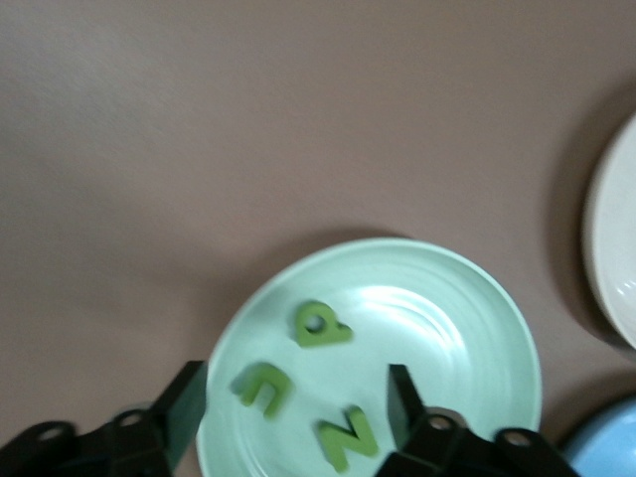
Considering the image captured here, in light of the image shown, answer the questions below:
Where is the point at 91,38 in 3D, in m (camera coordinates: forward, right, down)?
(0.193, -0.116, -0.104)

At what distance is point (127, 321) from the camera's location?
0.209 m

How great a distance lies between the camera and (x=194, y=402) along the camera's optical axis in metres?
0.143

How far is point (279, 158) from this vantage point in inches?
8.54

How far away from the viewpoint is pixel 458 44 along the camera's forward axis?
23.1 centimetres

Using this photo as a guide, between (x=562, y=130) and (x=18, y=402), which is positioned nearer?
(x=18, y=402)

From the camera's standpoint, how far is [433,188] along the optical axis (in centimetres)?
23.6

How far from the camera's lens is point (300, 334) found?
8.49 inches

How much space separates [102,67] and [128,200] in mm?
69

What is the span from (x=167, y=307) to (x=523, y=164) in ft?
0.770

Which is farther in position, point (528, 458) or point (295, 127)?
point (295, 127)

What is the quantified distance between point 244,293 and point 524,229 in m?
0.183

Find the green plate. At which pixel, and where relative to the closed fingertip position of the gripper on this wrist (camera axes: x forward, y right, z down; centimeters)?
(467, 298), offset (6.5, 9.8, -2.9)

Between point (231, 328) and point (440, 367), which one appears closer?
point (231, 328)

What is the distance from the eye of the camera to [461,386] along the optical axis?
0.245 metres

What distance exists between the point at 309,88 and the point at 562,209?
0.605 feet

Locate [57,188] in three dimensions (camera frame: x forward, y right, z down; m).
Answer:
(0.197, -0.136, -0.028)

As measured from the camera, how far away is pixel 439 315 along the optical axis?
0.236 m
